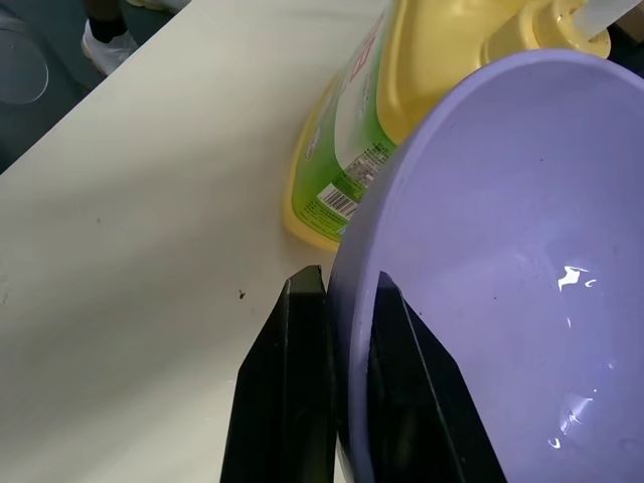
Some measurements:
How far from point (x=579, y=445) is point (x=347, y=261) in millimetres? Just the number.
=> 126
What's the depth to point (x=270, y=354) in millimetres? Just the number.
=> 65
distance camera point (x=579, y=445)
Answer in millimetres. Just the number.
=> 138
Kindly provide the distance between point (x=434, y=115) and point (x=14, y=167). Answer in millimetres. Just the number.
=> 235
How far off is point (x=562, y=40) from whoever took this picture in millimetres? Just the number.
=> 116
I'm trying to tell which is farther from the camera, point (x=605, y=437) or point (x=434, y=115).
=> point (x=605, y=437)
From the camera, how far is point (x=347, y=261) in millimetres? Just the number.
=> 76
